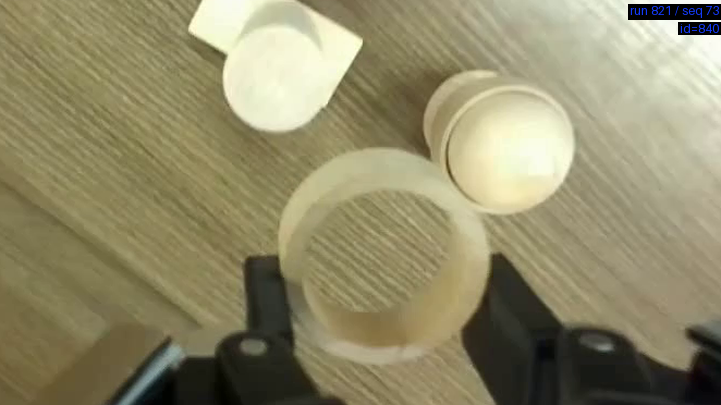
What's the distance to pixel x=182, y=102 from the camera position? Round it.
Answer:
Around 34 centimeters.
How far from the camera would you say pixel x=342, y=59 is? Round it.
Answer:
It's roughly 31 centimeters from the lens.
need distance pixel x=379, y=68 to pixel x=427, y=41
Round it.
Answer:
They're about 2 centimeters apart.
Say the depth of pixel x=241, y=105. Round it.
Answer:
Its depth is about 24 centimeters.
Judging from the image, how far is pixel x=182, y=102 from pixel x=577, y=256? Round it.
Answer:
~19 centimeters
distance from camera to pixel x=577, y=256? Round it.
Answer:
It's roughly 37 centimeters from the lens.
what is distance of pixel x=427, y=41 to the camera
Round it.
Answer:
The depth is 34 centimeters.
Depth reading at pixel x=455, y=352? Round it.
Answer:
It's 38 centimeters away.
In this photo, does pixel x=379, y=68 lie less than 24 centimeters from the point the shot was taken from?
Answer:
no
